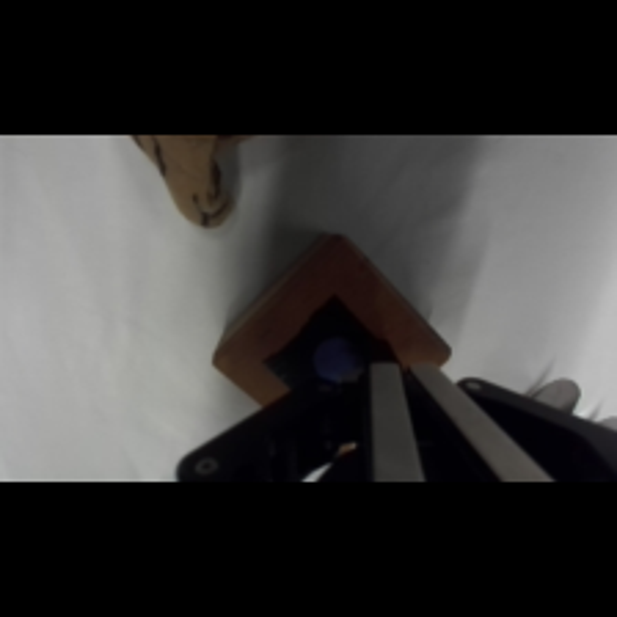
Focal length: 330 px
[request] Find the depth of the point at (527,409). Answer in a sentence.
[reply] The z-distance from the camera to the point at (527,409) is 9.8 cm.
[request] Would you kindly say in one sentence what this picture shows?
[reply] A close view from a gripper's camera shows its dark jaws over a reddish-brown square object with a dark centre on a white surface.
[request] does the point @ (309,296) sit closer to the lens than the point at (61,293) does
(yes/no)
[reply] Yes.
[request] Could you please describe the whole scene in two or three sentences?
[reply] A dark robotic gripper with grey fingers reaches over a reddish-brown, square object with a dark centre and a bluish round spot inside. The object rests on a white, cloth-like surface crossed by shadows. Part of a tan object with dark markings is visible at the top, and black bands border the picture above and below.
[request] Please report the distance between the lens and the point at (475,345). Answer in a sentence.
[reply] The depth of the point at (475,345) is 21.6 cm.
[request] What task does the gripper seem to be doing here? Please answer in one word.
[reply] Grasping
